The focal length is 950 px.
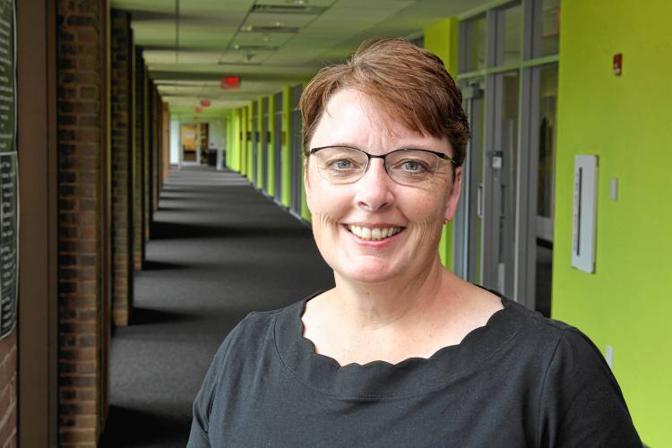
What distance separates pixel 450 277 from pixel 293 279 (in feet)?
32.2

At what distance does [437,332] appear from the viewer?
4.78 feet

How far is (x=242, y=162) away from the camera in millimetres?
39031

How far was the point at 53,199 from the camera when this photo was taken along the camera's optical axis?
4750 millimetres

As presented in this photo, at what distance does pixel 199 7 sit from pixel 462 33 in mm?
2533

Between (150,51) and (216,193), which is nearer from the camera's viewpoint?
(150,51)

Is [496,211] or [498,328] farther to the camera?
[496,211]

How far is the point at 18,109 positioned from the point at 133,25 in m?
6.79

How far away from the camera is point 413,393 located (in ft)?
4.53

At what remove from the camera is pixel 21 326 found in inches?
162

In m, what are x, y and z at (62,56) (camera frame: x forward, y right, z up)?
(4.90, -1.42, 0.87)

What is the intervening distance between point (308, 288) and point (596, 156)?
5370 mm

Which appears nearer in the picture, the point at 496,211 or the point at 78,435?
the point at 78,435

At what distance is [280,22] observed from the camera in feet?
32.7

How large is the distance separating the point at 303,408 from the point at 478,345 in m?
0.28

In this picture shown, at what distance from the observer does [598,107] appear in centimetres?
568

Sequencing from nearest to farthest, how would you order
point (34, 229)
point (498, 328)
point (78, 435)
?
point (498, 328) → point (34, 229) → point (78, 435)

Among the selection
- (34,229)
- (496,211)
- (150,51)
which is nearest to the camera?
(34,229)

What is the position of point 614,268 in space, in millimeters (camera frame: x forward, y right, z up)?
(5414, 1593, -254)

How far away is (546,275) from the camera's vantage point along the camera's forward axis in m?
9.04

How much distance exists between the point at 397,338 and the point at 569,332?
26cm

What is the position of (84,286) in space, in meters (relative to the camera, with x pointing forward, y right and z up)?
(5.00, -1.33, -0.33)

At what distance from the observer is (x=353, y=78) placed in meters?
1.42
